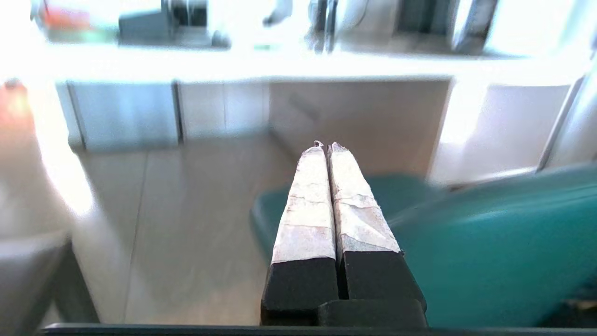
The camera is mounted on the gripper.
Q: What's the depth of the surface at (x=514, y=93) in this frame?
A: 1214 mm
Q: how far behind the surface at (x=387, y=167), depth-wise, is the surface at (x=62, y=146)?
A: 891 mm
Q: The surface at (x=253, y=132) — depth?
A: 2535 mm
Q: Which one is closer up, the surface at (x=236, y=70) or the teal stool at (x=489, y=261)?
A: The teal stool at (x=489, y=261)
